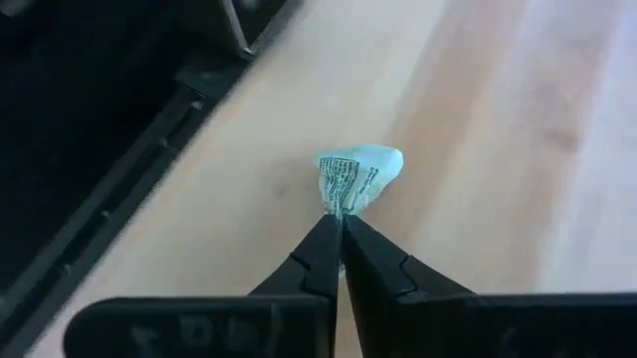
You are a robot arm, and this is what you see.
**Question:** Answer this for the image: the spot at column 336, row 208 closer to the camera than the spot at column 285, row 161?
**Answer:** yes

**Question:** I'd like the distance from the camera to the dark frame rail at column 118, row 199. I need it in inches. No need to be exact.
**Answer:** about 5 inches

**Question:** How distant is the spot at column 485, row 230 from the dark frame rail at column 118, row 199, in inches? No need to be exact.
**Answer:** about 5 inches

